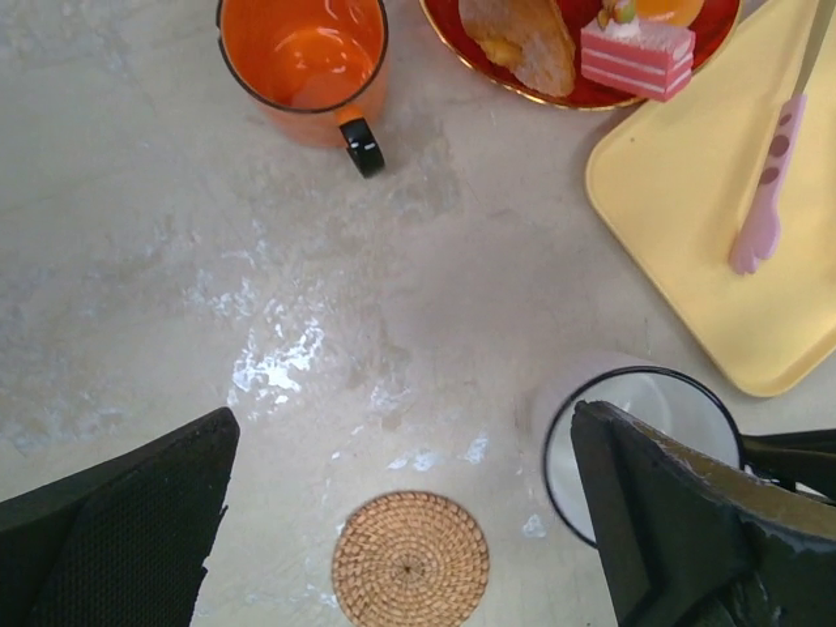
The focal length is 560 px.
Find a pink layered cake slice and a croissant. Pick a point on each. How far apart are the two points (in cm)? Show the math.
Pink layered cake slice: at (639, 55), depth ≈ 33.5 cm
Croissant: at (521, 39), depth ≈ 35.6 cm
Difference in the image plane ≈ 7.1 cm
Depth difference = 35.6 − 33.5 = 2.1 cm
Distance = √(difference in the image plane² + depth difference²) = √(7.1² + 2.1²) = 7.4 cm
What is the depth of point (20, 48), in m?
0.355
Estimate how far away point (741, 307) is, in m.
0.400
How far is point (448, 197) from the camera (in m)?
0.382
